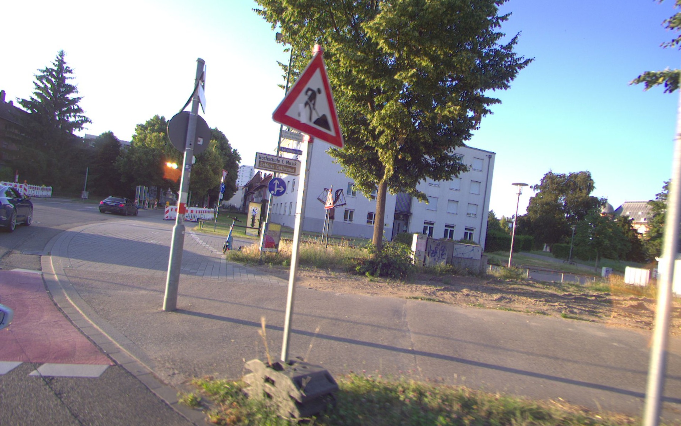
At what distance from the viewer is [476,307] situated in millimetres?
7893

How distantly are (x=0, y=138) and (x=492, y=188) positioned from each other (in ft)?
204

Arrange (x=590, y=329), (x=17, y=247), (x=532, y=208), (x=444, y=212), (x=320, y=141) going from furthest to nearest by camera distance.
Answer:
(x=532, y=208)
(x=444, y=212)
(x=17, y=247)
(x=590, y=329)
(x=320, y=141)

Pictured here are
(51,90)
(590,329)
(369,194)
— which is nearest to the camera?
(590,329)

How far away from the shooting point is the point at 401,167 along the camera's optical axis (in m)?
11.2

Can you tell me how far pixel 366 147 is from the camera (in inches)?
452

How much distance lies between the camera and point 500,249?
44.1 meters

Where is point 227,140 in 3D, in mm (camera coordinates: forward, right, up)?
(75988, -24923, 17190)

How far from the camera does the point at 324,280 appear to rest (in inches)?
364

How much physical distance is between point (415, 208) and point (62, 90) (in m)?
49.6

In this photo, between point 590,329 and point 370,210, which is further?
point 370,210

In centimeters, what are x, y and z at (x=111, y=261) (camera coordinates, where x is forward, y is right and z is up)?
(824, -544, -88)

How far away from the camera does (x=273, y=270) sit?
976cm

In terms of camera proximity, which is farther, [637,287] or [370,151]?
[637,287]

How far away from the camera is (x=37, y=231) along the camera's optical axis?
11.7m

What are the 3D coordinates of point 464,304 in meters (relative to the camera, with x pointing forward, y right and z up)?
(8.18, 2.86, -1.84)

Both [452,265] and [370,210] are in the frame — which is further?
[370,210]

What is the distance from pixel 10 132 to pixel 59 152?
11.2 metres

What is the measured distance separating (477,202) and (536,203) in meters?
34.4

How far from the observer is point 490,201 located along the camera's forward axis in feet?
142

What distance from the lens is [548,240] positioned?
6748cm

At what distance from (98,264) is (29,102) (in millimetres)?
52739

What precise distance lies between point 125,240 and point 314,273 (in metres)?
7.26
